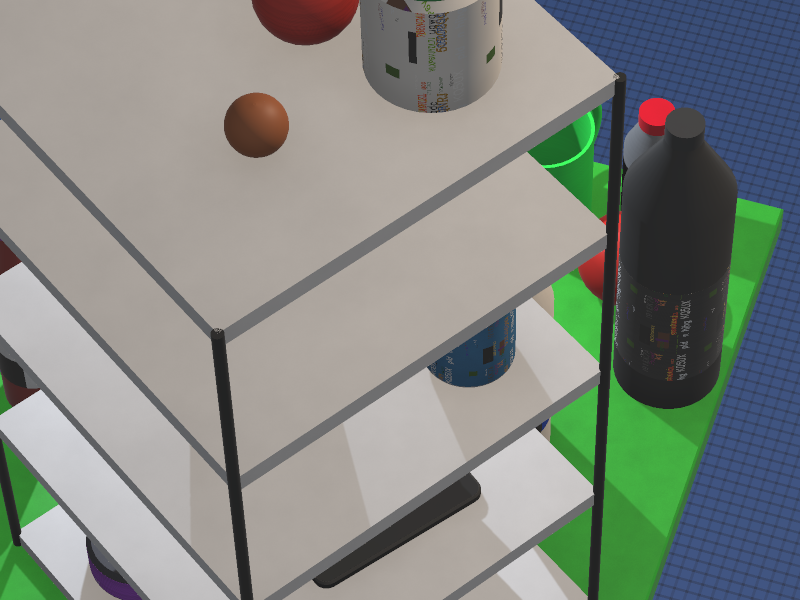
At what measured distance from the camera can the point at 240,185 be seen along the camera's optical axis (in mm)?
1968

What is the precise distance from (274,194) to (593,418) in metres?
0.729

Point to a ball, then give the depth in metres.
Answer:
(256, 125), 1.950 metres

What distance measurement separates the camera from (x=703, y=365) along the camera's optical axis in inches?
102.51

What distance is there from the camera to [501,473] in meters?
2.399

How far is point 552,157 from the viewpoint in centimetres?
276.5

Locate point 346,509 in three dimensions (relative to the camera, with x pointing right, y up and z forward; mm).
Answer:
(-36, -142, 2197)

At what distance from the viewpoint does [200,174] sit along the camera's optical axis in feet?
6.475

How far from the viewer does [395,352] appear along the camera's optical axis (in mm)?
2083

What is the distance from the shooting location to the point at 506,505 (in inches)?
93.78

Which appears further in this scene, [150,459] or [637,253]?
[637,253]

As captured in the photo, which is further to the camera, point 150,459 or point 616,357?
point 616,357

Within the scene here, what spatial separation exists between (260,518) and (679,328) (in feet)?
1.611

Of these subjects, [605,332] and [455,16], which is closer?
[455,16]

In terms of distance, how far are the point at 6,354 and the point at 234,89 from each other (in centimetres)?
63.5

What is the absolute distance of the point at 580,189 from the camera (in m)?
2.692

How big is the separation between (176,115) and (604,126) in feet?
6.025

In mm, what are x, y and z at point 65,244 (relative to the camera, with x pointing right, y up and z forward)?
(-221, 37, 2141)
